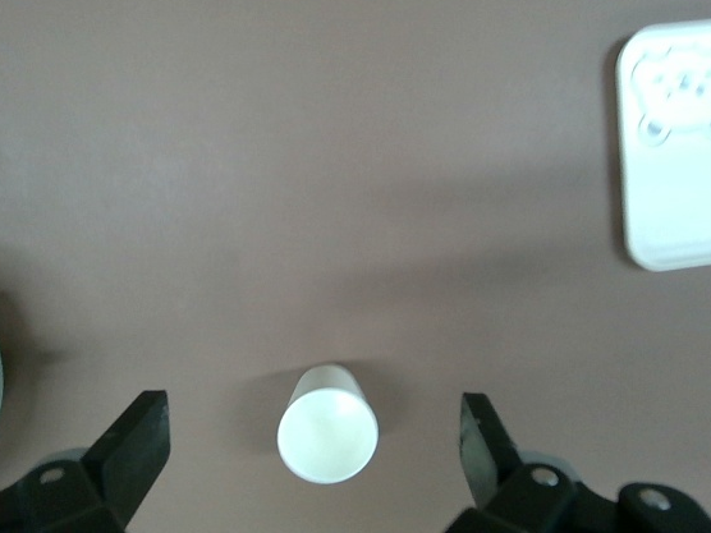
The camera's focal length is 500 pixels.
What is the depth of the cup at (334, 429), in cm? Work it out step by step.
Actual size ≈ 7.4 cm
Opposite edges: (287, 405), (374, 449)
Size in the image = √((374 - 287)² + (449 - 405)²) = 97 px
Depth = focal length · actual size / size in the image = 500 · 7.4 / 97 = 38.1 cm
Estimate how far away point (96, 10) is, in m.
0.42
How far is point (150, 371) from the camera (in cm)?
45.3
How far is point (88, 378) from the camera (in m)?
0.45
